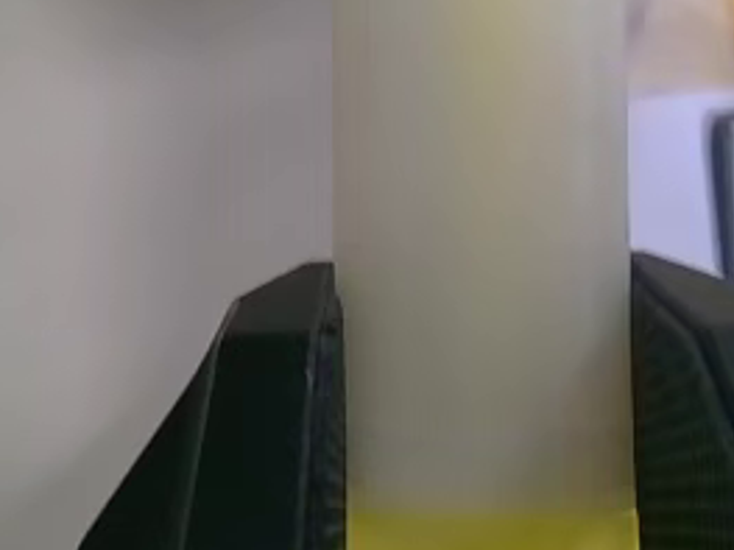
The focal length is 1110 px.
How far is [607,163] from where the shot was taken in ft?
0.293

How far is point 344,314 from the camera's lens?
0.091m

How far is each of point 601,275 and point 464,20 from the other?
0.023 m

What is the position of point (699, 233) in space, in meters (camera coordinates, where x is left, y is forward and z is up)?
(-0.101, 0.336, 0.013)

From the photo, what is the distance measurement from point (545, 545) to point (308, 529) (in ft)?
0.097

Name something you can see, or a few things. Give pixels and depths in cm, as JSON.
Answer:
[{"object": "highlighter", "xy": [481, 29], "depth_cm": 8.8}]

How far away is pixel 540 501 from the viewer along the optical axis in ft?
0.290

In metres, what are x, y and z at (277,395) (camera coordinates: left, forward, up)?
(0.006, 0.075, -0.008)

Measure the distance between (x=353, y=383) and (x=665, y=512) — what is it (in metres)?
0.026

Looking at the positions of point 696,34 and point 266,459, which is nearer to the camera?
point 266,459

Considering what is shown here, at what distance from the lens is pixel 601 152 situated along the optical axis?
89 mm

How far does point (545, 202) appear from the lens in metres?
0.088

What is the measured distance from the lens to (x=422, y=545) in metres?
0.090

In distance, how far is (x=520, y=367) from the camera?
89mm

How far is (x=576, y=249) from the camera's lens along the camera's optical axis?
88mm

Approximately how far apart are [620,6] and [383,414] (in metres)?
0.039
